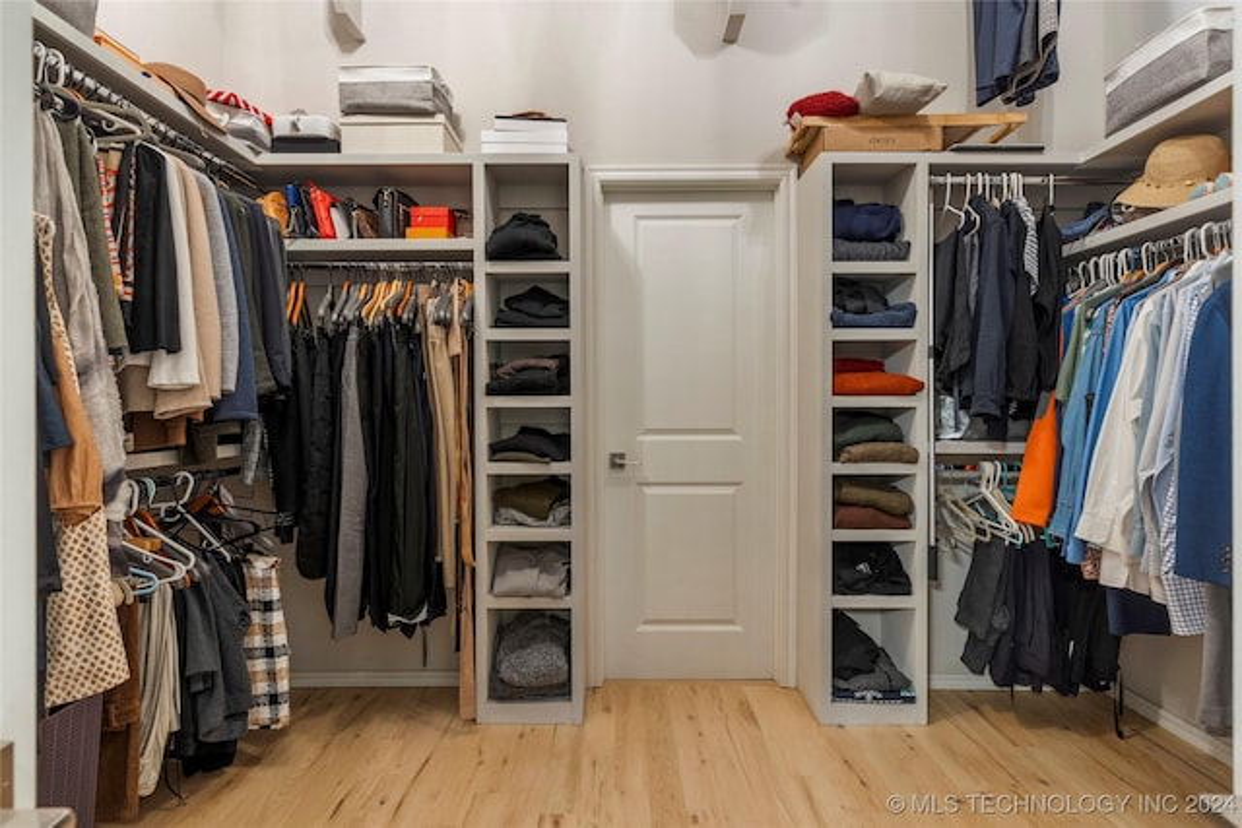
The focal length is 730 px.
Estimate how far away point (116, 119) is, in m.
1.767
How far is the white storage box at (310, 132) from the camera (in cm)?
256.2
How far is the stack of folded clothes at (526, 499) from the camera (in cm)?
256.2
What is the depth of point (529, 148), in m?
2.531
